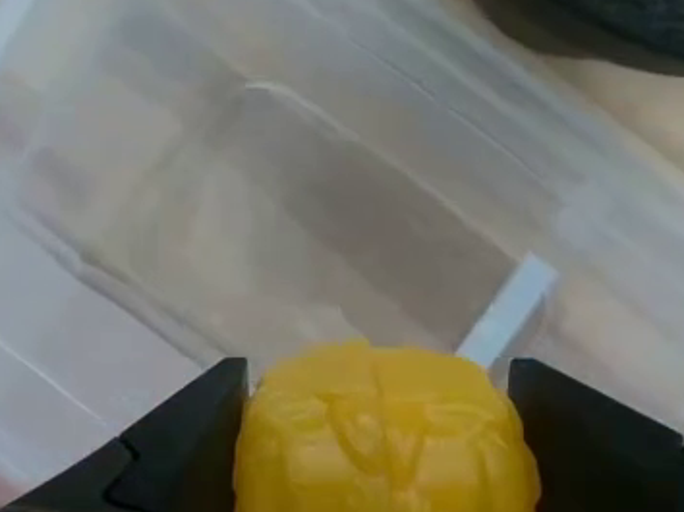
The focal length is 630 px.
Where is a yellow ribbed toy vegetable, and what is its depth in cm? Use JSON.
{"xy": [385, 445], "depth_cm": 8.1}
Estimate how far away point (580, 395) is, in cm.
9.0
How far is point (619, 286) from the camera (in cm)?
20.2
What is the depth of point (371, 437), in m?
0.081
